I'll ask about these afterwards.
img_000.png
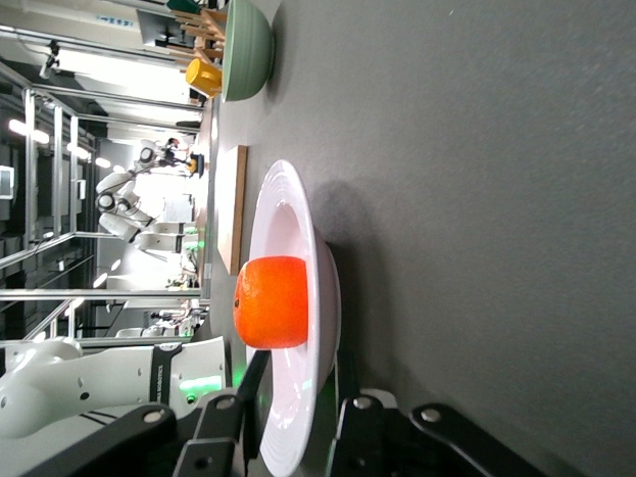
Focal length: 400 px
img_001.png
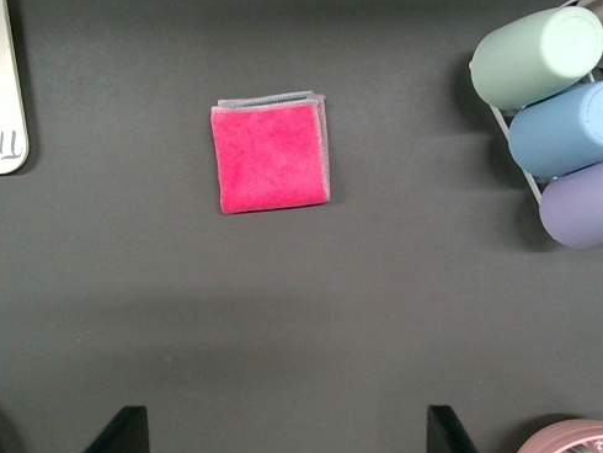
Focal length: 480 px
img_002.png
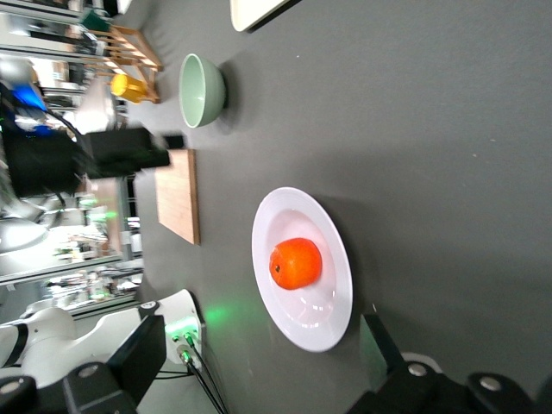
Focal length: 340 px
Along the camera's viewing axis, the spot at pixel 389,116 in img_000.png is 209 mm out.
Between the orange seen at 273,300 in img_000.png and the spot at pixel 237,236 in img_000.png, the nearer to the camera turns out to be the orange seen at 273,300 in img_000.png.
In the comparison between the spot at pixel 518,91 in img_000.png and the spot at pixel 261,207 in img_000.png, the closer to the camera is the spot at pixel 518,91 in img_000.png.
